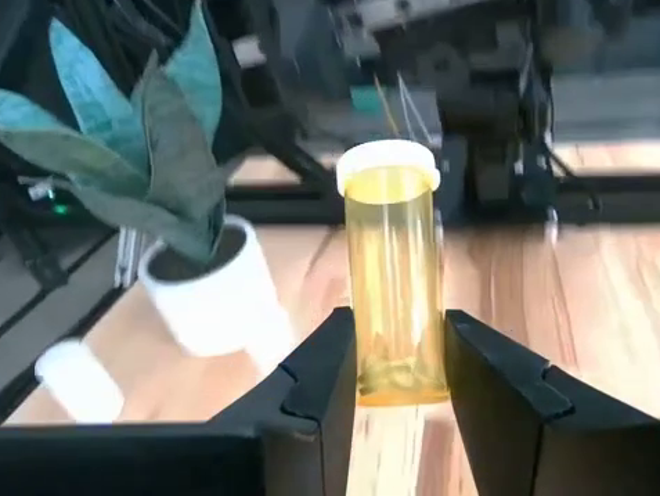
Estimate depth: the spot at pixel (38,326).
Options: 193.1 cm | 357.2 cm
193.1 cm

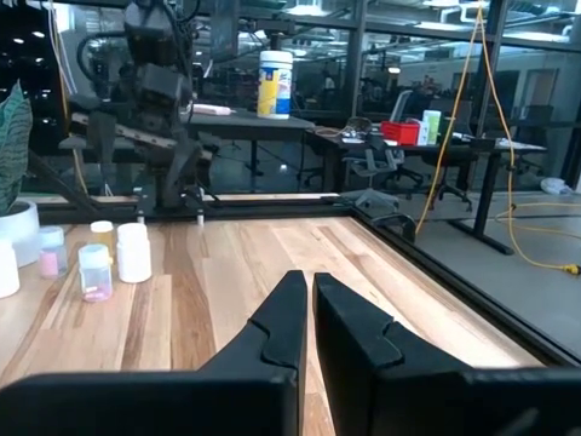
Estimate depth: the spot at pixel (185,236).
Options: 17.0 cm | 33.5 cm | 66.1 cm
66.1 cm

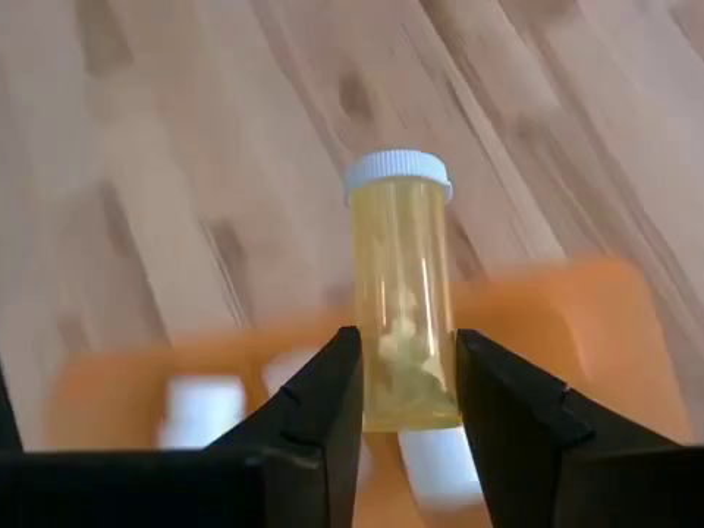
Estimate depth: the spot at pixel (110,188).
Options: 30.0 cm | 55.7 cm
30.0 cm

